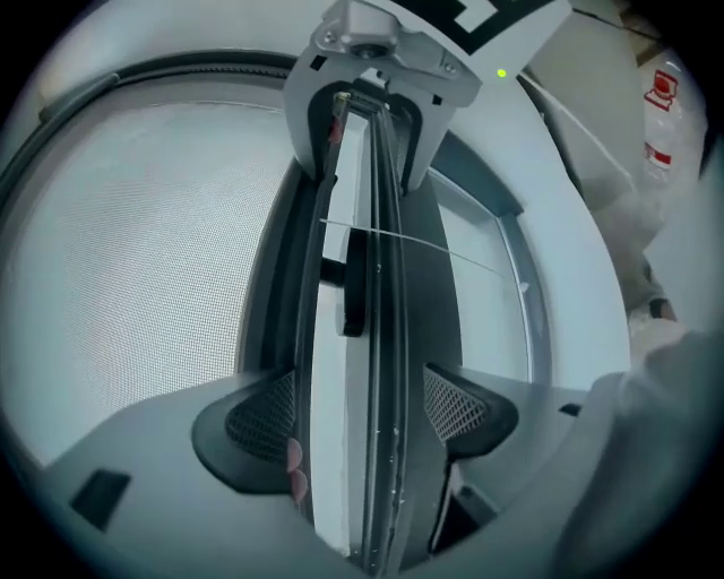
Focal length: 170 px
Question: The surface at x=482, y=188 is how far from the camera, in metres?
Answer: 0.495

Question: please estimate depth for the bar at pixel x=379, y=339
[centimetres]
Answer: 13.4

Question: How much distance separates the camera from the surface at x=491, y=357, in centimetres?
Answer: 37.4

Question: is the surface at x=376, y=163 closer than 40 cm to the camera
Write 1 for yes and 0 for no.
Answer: 1

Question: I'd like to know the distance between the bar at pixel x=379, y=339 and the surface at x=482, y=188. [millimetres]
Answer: 687

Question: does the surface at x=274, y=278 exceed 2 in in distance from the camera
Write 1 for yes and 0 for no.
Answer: 1

